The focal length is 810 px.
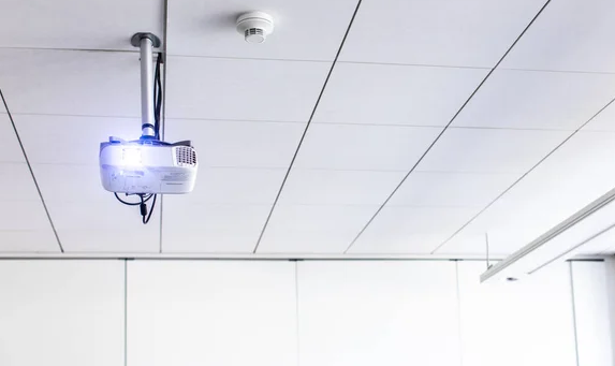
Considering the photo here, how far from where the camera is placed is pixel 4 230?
5770 millimetres

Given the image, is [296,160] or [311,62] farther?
[296,160]

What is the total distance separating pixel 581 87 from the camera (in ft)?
12.7

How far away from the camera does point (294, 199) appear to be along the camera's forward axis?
539cm

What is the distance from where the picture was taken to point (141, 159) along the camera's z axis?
3.06 meters

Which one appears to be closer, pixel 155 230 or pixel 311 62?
pixel 311 62

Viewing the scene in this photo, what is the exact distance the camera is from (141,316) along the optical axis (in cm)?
646

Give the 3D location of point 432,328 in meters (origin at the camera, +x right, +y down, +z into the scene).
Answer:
(1.06, 1.24, 6.88)

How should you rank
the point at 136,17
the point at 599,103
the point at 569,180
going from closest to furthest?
the point at 136,17
the point at 599,103
the point at 569,180

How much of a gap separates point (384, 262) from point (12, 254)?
10.0 ft

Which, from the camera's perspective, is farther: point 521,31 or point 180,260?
point 180,260

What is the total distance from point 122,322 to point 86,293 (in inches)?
14.7

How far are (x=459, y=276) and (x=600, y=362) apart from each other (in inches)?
55.5

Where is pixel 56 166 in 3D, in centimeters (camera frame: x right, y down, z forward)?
(-145, -9, 464)

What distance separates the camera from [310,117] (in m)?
4.07

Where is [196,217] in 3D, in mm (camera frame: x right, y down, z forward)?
(-775, 241, 5653)

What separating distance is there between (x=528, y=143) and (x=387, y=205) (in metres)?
1.30

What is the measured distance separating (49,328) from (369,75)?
3882 mm

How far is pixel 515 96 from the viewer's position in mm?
3912

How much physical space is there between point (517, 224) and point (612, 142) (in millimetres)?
1709

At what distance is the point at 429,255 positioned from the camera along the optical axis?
277 inches

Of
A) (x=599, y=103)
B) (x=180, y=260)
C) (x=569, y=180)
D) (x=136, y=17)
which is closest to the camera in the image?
(x=136, y=17)

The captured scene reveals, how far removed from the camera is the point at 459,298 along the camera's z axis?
7.01 metres
